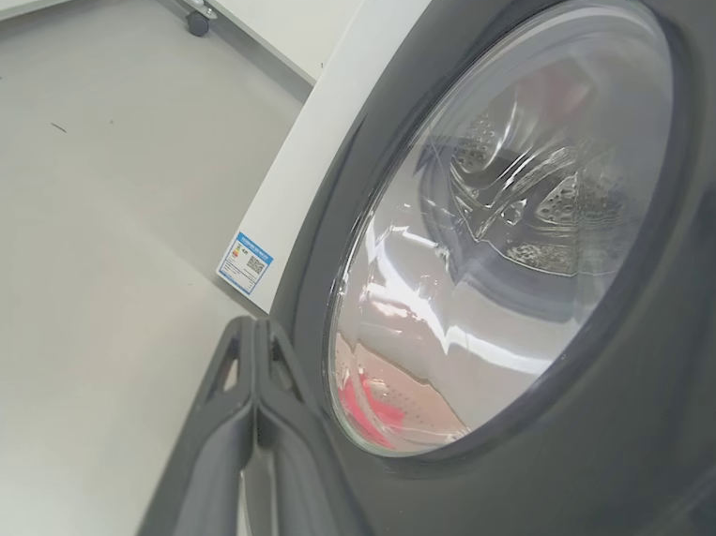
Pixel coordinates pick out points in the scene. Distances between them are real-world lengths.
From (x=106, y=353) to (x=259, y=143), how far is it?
0.550 meters

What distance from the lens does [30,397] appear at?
0.440 m

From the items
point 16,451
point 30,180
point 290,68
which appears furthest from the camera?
point 290,68

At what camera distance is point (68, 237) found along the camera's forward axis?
561 millimetres

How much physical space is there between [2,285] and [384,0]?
0.509m

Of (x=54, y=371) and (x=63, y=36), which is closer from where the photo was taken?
(x=54, y=371)

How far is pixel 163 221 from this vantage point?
676mm

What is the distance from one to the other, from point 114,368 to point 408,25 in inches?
18.93

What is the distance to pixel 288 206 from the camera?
56.1 centimetres

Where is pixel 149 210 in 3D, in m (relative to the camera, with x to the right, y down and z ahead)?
(-0.316, -0.090, 0.667)

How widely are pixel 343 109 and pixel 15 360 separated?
0.447 meters

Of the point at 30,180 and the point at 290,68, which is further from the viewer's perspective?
the point at 290,68

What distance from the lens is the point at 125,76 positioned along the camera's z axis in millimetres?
794

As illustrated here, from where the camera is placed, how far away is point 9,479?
394 millimetres

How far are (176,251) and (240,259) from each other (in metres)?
0.103

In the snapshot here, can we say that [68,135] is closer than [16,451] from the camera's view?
No

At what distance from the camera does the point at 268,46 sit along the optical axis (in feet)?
3.521

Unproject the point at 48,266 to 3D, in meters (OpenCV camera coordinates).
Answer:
(-0.390, -0.003, 0.524)

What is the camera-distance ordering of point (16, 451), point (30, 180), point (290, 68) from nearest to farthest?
point (16, 451) < point (30, 180) < point (290, 68)

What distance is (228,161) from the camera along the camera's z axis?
839 mm

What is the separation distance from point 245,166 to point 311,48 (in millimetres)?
364

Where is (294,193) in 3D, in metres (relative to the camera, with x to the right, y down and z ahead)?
(-0.074, -0.088, 0.544)

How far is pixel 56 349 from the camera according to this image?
48.3cm
